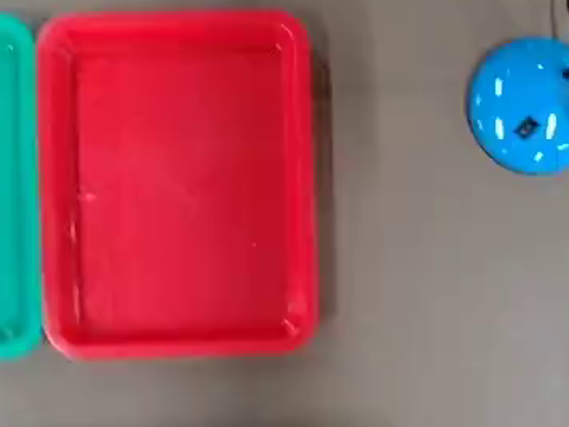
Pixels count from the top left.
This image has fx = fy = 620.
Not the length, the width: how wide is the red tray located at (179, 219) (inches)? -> 10
